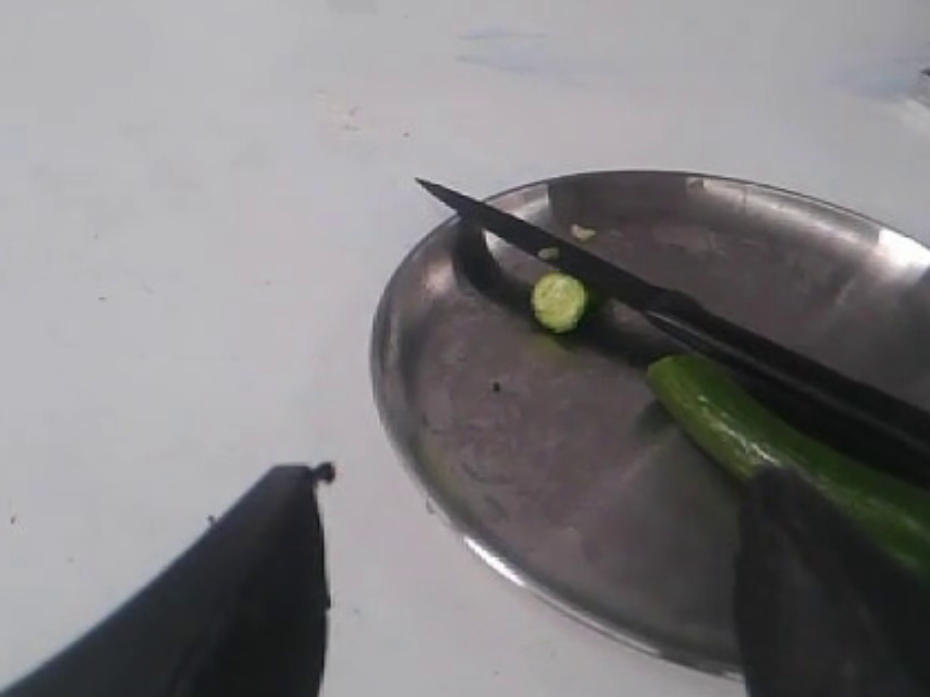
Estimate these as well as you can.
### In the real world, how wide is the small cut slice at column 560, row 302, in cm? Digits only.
2.0

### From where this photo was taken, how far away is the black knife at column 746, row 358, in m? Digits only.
0.372

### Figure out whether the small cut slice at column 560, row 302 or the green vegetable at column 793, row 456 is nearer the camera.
green vegetable

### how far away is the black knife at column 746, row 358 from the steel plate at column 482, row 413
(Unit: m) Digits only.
0.093

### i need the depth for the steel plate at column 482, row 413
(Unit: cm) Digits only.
35.2

